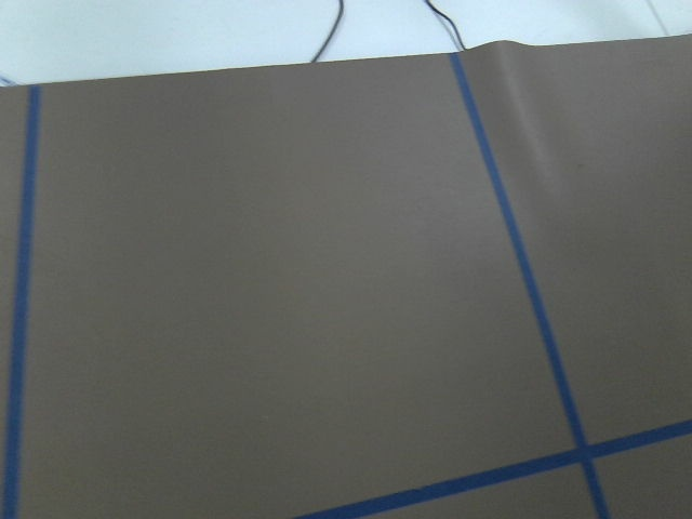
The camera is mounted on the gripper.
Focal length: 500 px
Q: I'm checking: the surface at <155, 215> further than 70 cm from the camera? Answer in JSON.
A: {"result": false}
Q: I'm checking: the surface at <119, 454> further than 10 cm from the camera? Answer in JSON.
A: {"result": true}
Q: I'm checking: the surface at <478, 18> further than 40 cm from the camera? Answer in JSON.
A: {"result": true}
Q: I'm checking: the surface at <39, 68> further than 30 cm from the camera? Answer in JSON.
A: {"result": true}
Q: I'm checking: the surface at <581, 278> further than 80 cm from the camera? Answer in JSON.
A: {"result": false}
